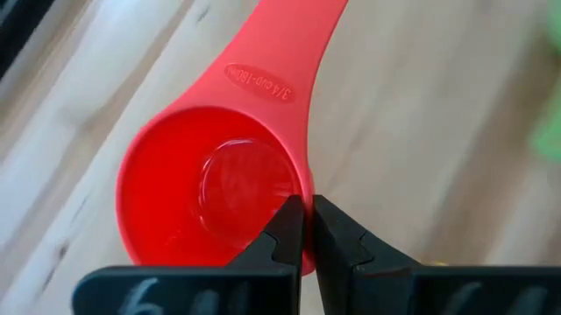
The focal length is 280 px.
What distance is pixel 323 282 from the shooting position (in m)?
0.08

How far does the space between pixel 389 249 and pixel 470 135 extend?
0.17 metres

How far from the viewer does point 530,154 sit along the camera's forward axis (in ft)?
0.62

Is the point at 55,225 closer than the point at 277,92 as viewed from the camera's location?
No

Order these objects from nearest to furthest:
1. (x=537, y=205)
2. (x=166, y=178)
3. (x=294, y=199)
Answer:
(x=294, y=199) → (x=166, y=178) → (x=537, y=205)

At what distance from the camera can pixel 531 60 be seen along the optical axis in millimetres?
195

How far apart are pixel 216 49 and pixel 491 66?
19.5 cm

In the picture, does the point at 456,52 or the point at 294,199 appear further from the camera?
the point at 456,52

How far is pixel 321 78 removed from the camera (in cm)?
20.0

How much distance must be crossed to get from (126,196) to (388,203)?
15.5cm

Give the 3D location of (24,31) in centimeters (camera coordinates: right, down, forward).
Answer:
(-19.2, -9.6, 21.0)

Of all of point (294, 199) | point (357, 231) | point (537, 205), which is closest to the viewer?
point (357, 231)

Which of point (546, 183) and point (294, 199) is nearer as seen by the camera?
point (294, 199)

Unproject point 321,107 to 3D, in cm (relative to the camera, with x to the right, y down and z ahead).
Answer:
(2.7, -3.7, 19.9)

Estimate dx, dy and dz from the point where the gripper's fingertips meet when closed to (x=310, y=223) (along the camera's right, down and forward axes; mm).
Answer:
(-1, 2, -18)

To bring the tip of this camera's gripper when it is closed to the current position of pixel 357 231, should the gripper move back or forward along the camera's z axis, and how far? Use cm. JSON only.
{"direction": "back", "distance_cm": 3.4}

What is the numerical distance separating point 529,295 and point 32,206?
269mm

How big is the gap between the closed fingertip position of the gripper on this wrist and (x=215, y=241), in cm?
5.1

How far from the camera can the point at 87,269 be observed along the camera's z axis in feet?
0.64

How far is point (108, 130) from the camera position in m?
0.20

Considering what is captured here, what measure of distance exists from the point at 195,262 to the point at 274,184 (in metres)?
0.05

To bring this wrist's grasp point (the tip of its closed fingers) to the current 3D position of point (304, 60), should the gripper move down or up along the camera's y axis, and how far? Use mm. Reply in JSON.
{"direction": "up", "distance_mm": 58}

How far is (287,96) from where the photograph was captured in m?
0.10

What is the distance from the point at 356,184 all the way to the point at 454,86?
0.10 m

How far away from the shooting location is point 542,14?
0.20 m

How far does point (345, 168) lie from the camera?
19.4 cm

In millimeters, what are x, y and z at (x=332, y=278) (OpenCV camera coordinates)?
(13, 31, 73)
